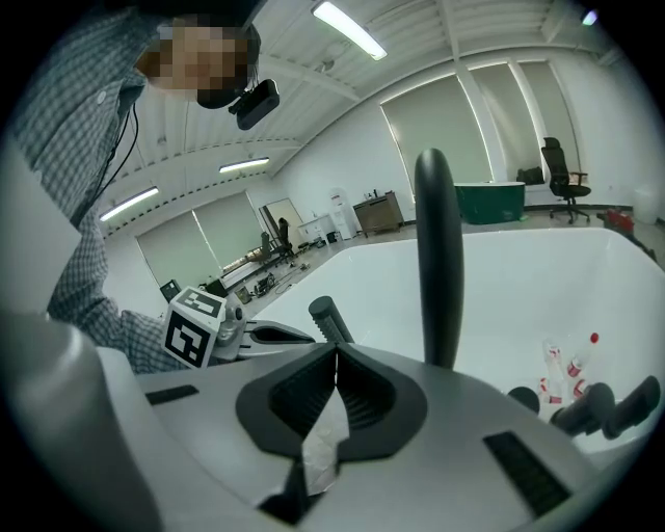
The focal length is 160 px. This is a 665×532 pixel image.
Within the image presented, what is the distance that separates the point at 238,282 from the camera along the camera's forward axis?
4.21 metres

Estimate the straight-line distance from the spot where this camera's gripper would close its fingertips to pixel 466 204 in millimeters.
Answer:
2897

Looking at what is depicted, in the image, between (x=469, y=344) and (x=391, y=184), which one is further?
(x=391, y=184)

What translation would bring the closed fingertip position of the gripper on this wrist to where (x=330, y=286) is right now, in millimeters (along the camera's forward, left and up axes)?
(800, 17, -78)

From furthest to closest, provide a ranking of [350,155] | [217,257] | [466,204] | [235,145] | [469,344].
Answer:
[217,257] → [350,155] → [235,145] → [466,204] → [469,344]

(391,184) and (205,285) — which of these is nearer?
(391,184)

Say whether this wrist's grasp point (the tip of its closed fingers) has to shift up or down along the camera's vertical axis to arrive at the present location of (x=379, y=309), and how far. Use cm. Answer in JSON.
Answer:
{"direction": "down", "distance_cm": 23.3}

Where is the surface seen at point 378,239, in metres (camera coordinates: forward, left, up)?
(3.106, -0.895, 0.502)

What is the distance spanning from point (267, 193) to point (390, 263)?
5390 millimetres

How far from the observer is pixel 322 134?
325.7 cm

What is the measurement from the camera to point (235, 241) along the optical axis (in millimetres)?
4440

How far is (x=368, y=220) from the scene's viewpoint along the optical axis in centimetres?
330.1

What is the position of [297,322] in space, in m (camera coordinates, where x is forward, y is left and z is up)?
(0.726, 0.182, -0.287)

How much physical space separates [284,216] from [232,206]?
173.8 centimetres

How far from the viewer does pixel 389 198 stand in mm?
2845

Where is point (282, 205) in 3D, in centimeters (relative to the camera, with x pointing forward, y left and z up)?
(493.7, 178.3, 198.7)

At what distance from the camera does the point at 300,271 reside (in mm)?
3099

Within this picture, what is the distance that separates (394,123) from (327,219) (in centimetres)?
293.9

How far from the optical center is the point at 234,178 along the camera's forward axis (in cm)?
402.8

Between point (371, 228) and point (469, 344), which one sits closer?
point (469, 344)

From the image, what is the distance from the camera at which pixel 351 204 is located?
386.1 cm

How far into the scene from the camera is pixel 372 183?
3.30 m

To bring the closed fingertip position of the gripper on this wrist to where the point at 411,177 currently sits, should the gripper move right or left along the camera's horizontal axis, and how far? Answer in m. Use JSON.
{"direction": "right", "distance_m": 1.604}

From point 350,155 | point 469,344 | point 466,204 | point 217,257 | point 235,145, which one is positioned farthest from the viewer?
point 217,257

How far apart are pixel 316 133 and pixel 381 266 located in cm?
393.2

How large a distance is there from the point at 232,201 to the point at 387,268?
5.36 meters

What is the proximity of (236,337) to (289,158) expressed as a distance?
5.09m
